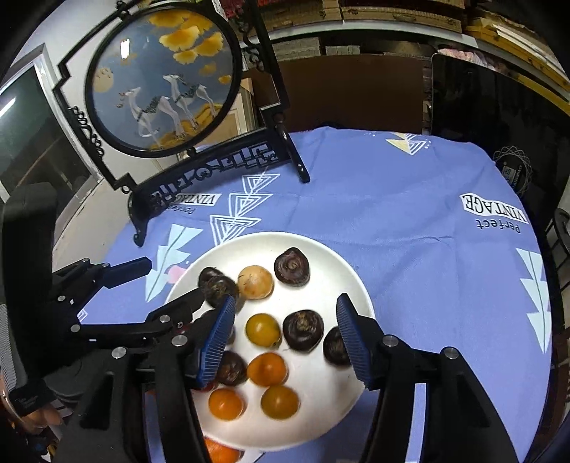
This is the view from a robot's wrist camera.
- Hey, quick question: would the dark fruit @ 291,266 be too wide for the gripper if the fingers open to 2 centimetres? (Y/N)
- Y.
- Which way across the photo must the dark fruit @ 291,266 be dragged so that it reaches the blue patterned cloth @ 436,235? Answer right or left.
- Right.
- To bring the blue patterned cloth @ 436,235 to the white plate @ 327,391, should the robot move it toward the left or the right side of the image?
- Left.
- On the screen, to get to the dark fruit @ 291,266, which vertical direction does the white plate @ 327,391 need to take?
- Up.
